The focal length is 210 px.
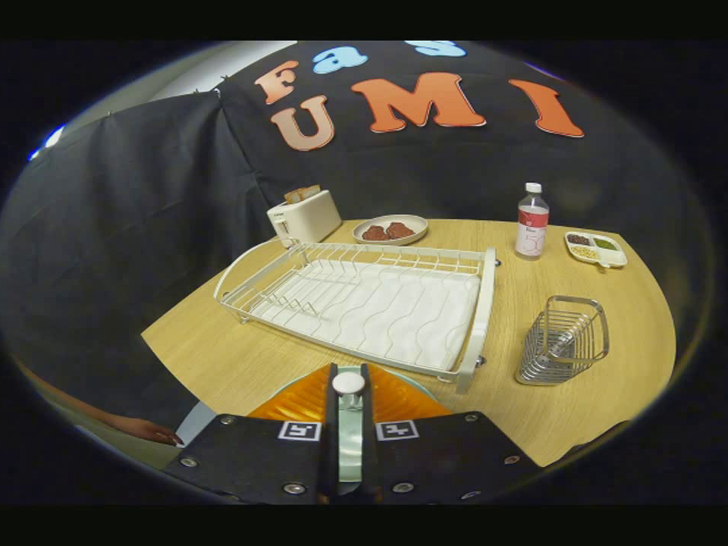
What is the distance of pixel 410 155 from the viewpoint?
0.62 m

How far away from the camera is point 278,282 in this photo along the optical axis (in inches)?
19.28

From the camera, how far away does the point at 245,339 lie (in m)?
0.34

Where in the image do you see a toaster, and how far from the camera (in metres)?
(305, 214), 0.572 metres

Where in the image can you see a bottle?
[531,221]

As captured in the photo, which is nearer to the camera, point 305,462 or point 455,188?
point 305,462

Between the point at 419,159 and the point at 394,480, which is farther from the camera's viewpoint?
the point at 419,159

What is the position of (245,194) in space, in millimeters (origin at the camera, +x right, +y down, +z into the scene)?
(-489, -361, 776)

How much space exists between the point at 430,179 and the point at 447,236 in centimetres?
21.6

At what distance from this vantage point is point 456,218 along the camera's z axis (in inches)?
24.97

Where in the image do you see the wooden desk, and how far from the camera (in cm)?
(214, 356), 30.8 cm

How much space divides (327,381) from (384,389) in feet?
0.11

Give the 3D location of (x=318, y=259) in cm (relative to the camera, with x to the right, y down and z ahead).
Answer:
(-11.6, -3.5, 54.4)

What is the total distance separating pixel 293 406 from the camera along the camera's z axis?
83 mm

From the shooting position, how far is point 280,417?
0.240ft

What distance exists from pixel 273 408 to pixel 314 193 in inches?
24.35

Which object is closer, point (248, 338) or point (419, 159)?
point (248, 338)

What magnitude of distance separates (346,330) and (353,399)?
0.23 meters

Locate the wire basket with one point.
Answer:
(563, 340)

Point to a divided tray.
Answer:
(595, 248)

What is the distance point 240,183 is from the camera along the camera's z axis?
2.481ft

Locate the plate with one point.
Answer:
(350, 436)

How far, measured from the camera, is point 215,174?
685 millimetres
